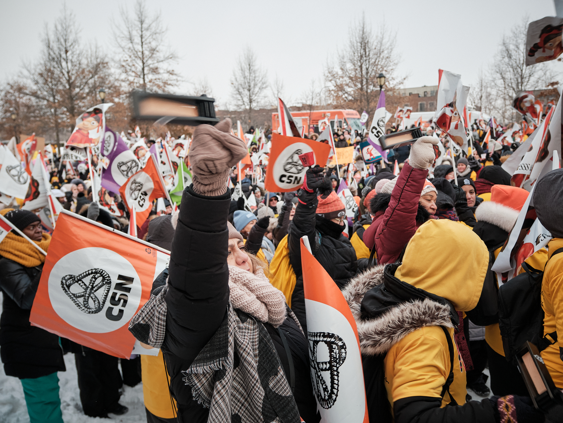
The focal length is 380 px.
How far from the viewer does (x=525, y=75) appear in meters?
27.3

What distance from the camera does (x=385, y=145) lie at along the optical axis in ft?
9.66

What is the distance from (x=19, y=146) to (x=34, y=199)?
26.7ft

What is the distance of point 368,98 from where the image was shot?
29.2 meters

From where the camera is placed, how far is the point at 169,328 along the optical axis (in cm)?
128

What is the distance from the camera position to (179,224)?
1.12 meters

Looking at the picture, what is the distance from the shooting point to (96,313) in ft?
8.66

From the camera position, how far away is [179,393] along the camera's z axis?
141 cm

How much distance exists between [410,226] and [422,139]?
585 mm

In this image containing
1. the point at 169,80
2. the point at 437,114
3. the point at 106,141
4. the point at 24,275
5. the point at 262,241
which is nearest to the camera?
the point at 24,275

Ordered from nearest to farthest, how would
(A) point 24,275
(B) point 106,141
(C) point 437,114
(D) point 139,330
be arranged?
(D) point 139,330, (A) point 24,275, (C) point 437,114, (B) point 106,141

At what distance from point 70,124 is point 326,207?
29.2m

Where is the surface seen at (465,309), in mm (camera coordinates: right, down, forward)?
(797, 421, 1614)

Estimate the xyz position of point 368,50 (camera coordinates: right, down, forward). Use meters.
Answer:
(6.88, -12.74, 29.75)

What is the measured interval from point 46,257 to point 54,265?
3.4 inches

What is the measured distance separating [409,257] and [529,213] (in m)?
1.47

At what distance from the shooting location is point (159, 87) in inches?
1119

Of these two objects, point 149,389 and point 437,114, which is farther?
point 437,114

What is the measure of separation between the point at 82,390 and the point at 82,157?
11.7 meters

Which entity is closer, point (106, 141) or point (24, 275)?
point (24, 275)

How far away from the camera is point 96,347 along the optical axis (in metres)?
2.64

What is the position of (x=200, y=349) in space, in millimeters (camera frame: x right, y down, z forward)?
(-273, 467, 1282)

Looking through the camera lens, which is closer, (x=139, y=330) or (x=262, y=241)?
(x=139, y=330)
